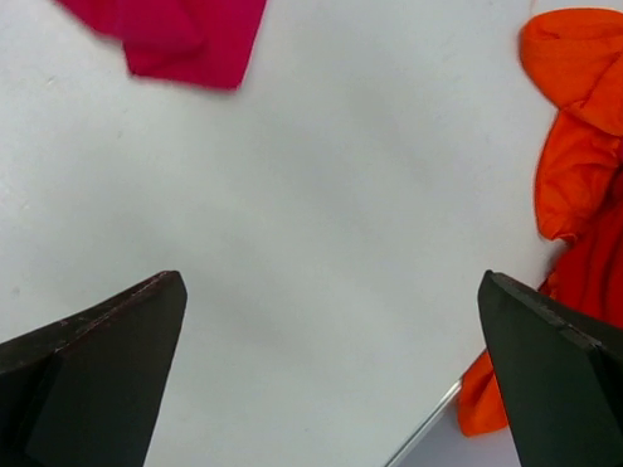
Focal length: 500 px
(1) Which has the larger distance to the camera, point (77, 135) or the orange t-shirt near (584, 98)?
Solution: The orange t-shirt near (584, 98) is deeper.
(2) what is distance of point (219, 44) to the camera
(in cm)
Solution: Somewhere near 35.1 cm.
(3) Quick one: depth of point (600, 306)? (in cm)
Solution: 47.6 cm or so.
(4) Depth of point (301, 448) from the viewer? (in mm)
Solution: 469 mm.
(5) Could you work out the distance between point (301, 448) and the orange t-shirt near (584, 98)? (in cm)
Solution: 43.6 cm
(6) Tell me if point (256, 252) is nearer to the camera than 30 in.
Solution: Yes
